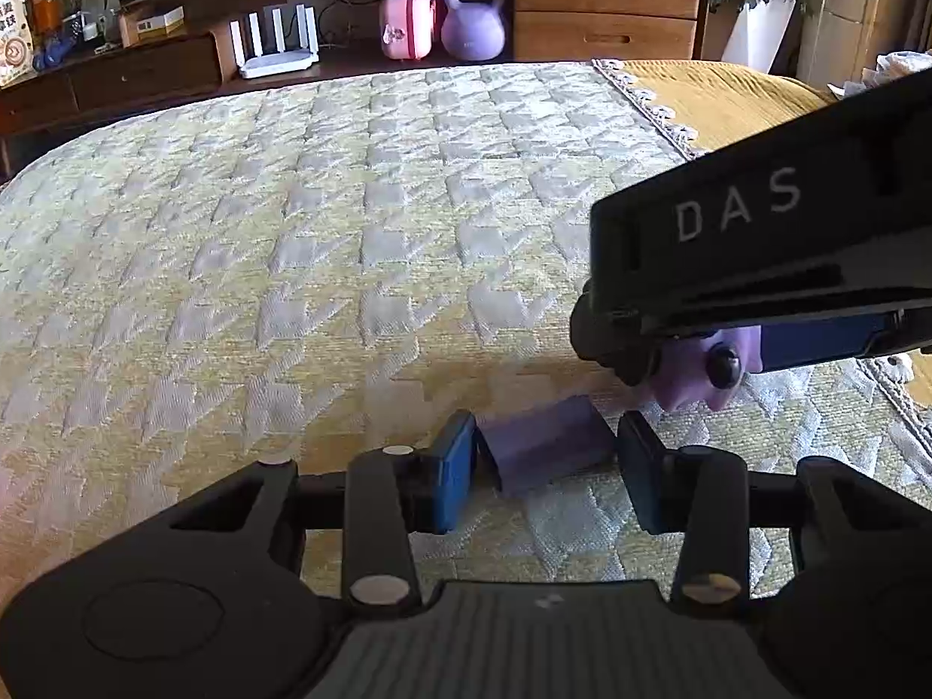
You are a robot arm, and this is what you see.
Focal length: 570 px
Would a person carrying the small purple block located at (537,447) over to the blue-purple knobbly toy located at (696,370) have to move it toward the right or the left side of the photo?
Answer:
Right.
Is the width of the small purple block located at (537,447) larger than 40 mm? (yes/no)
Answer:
No.
